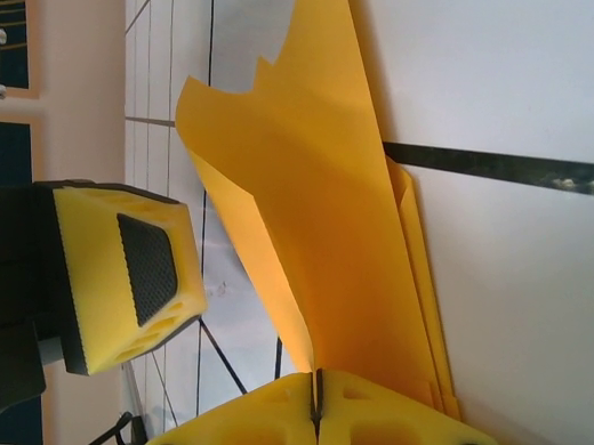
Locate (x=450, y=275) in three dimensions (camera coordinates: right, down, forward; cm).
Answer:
(2.7, 0.9, 7.8)

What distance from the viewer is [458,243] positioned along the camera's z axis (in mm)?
76

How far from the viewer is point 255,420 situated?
0.229ft

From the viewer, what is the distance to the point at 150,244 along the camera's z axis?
11.0 centimetres

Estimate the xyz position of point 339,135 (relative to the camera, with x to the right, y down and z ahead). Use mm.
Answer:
(10, -20, 102)

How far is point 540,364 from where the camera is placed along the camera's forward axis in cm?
6.3

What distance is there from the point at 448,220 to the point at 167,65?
28.5 centimetres

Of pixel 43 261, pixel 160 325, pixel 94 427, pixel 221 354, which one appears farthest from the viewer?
pixel 94 427

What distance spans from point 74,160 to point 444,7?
23.90 inches

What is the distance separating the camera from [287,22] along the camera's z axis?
0.137 metres

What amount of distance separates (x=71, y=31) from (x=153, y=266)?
57.3 centimetres

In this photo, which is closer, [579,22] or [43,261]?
[579,22]

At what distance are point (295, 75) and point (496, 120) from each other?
6.2cm

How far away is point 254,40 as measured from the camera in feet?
0.534

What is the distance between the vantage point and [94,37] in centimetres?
57.4

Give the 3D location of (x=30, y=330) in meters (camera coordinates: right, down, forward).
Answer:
(-0.087, 0.035, 0.147)

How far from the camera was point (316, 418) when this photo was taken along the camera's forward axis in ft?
0.229

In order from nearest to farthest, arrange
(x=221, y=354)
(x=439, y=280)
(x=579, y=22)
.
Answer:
(x=579, y=22) < (x=439, y=280) < (x=221, y=354)

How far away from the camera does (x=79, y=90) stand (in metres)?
0.581

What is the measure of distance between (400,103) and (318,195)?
0.099ft

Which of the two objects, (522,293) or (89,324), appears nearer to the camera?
(522,293)

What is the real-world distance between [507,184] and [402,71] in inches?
1.35

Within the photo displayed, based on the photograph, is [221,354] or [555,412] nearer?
[555,412]
